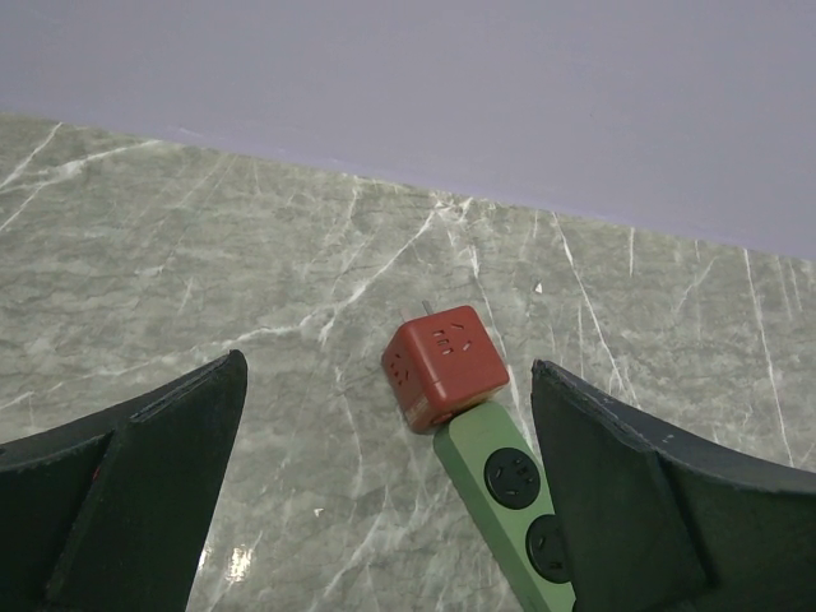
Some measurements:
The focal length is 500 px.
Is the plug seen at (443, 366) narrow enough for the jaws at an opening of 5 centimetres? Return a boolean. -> False
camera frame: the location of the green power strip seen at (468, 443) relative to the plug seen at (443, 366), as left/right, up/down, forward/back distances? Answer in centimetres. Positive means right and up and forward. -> (1.7, -4.8, 1.1)
